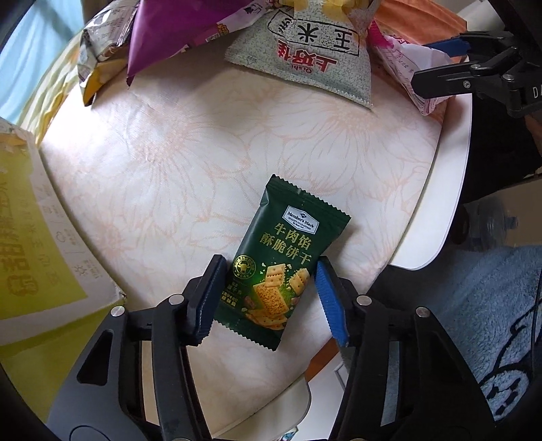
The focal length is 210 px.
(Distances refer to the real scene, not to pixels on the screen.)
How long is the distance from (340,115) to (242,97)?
70 mm

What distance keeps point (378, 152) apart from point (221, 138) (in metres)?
0.106

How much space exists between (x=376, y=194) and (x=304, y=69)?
0.099 m

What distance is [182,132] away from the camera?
0.423ft

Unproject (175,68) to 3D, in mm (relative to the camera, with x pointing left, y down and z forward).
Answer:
(81, -119, 135)

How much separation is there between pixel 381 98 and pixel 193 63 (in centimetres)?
15.7

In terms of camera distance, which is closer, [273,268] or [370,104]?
[273,268]

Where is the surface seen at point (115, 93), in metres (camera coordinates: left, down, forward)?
(0.146, -0.109, 0.133)

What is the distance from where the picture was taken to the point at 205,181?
125 millimetres

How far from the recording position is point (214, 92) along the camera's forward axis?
132mm

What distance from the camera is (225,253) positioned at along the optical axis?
12.1 centimetres

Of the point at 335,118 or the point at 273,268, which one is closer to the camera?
the point at 273,268

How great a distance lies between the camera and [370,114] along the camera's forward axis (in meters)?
0.131

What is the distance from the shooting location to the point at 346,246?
120mm

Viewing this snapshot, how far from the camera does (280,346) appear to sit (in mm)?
112

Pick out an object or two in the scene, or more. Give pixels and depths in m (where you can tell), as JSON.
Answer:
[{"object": "round floral table", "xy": [190, 163], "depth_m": 0.127}, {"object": "yellow-green cardboard box", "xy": [30, 244]}, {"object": "small dark green cracker packet", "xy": [281, 265], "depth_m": 0.105}]

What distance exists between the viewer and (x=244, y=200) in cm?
12.4
